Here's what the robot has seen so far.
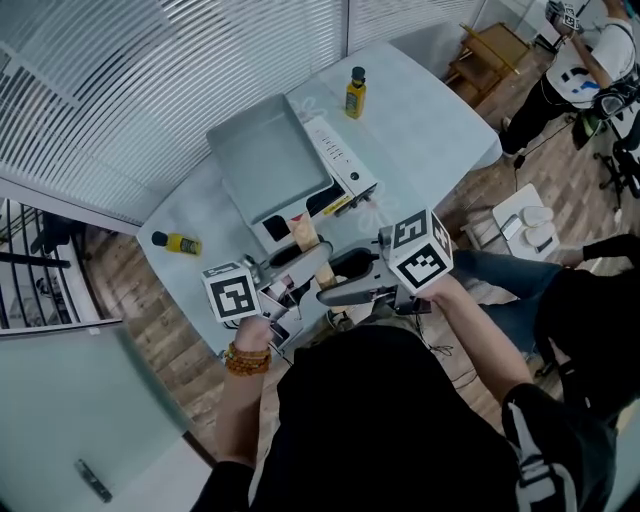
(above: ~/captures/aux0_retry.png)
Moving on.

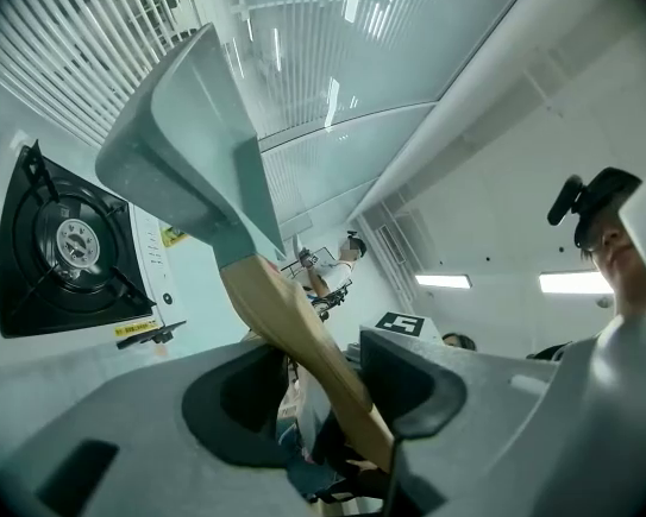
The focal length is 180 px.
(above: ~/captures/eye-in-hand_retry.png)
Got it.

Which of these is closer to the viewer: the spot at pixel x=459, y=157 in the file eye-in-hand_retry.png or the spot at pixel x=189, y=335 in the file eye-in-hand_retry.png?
The spot at pixel x=189, y=335 in the file eye-in-hand_retry.png.

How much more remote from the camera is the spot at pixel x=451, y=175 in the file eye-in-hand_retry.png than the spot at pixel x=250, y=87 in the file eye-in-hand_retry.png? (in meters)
Roughly 1.5 m.

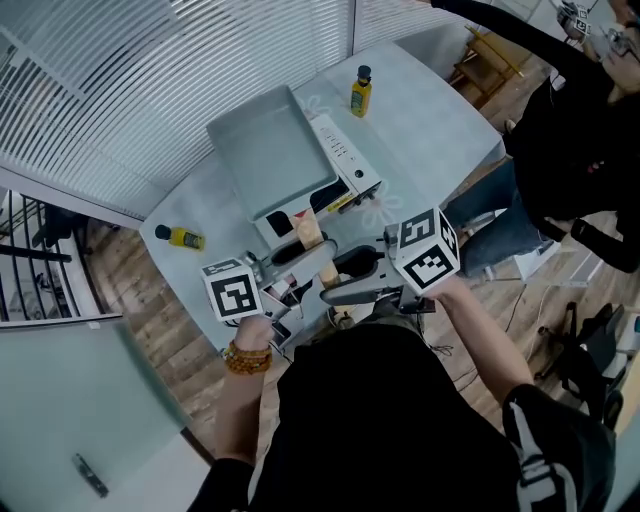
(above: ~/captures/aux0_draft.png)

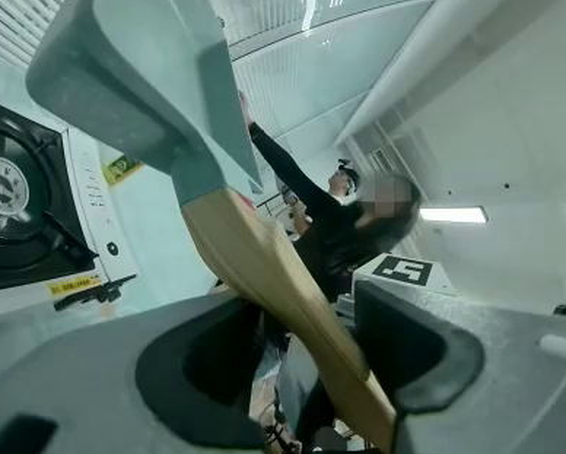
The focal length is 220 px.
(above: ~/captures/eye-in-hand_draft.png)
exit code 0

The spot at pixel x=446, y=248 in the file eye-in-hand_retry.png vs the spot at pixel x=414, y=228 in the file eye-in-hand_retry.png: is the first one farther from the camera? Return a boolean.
False

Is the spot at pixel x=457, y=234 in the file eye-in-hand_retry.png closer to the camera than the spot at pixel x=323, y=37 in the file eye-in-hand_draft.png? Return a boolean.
False

